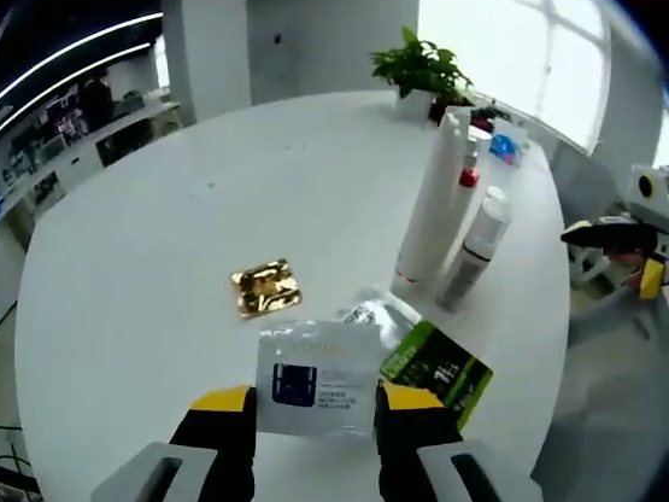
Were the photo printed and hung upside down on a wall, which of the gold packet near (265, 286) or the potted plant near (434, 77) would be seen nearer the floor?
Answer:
the potted plant
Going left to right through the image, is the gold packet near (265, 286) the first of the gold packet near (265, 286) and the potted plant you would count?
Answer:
yes
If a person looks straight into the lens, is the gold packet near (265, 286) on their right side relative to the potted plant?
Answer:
yes
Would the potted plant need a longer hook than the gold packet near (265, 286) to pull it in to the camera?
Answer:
yes
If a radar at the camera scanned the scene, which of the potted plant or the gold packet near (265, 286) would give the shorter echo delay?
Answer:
the gold packet
